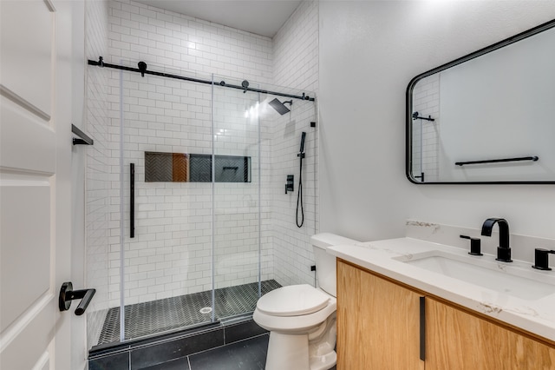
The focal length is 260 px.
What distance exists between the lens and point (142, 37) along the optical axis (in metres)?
2.62

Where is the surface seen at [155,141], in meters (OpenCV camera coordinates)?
(-1.22, -0.44, 2.60)

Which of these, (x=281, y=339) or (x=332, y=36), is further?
(x=332, y=36)

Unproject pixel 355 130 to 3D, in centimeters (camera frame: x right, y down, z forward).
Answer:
(58, -40, 192)

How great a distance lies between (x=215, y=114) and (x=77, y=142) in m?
1.35

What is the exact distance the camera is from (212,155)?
103 inches

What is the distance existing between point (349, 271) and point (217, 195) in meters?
1.67

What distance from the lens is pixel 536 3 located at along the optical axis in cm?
101

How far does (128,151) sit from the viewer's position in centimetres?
249

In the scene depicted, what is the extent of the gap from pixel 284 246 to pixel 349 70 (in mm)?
1812

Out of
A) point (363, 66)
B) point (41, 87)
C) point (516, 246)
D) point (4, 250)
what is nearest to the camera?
point (4, 250)

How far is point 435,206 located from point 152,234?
2.46m

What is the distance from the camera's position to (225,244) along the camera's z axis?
2.55 metres

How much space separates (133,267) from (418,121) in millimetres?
2709

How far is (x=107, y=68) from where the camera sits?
220cm

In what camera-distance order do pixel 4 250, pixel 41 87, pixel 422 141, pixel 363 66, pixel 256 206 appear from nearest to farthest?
pixel 4 250 < pixel 41 87 < pixel 422 141 < pixel 363 66 < pixel 256 206

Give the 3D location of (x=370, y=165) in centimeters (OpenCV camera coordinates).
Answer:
(64, -13, 178)

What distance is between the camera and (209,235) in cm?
268

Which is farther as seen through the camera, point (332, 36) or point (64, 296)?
point (332, 36)

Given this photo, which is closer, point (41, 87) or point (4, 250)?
point (4, 250)

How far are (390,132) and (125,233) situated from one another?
245 cm

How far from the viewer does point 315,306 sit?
1.55 m

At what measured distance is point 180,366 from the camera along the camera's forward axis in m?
1.84
